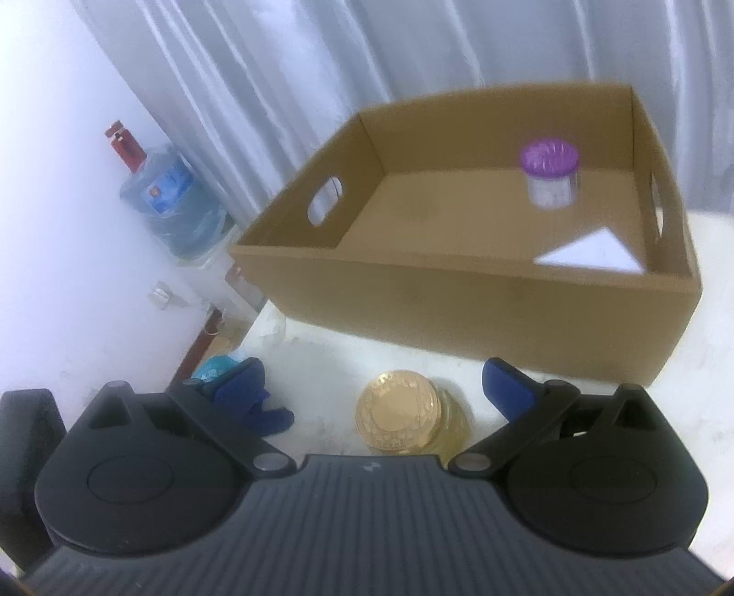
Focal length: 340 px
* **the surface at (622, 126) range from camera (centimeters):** 29.1
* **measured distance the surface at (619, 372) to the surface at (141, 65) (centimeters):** 120.5
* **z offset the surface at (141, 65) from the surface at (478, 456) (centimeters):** 58.4
